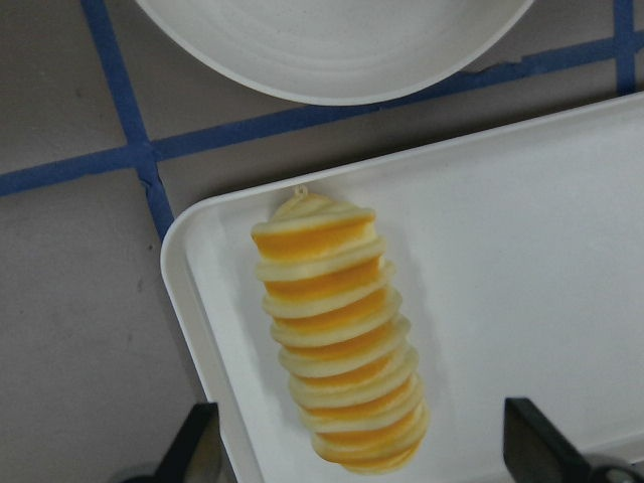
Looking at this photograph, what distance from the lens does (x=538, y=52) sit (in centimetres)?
22.1

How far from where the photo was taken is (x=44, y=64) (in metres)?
0.21

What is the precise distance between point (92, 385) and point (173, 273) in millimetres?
86

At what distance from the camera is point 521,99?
0.23m

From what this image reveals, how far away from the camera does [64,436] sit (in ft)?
0.86

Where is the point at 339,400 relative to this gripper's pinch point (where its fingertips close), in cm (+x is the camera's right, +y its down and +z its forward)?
(-0.5, 1.7, 6.0)

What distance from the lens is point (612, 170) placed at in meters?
0.24

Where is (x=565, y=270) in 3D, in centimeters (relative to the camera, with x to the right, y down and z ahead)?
(13.0, 1.7, 25.5)

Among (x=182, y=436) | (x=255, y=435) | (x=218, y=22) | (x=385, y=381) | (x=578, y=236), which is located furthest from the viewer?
(x=255, y=435)

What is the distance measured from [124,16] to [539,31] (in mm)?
190

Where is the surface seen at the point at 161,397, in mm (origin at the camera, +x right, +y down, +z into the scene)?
(-93, 89, 260)

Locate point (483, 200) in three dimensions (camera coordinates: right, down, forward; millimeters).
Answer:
(80, -19, 240)

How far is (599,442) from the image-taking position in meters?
0.29

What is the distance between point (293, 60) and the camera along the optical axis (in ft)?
0.68

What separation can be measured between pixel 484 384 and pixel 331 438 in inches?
3.89

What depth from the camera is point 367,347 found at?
0.21 metres

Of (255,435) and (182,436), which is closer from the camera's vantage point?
(182,436)

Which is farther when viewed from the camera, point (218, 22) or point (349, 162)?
point (349, 162)

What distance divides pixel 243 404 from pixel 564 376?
0.19m

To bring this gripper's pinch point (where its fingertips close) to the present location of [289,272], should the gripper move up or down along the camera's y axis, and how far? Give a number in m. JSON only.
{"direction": "up", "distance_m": 0.045}

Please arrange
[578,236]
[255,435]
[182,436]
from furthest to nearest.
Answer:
[255,435], [578,236], [182,436]

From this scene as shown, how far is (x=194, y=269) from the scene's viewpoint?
238mm

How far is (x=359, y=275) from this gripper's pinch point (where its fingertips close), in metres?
0.06

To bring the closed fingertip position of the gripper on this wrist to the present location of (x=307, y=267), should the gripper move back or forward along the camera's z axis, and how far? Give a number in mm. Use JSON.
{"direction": "forward", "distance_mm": 40}

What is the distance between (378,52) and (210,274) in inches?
5.31

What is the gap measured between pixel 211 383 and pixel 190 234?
0.08 metres
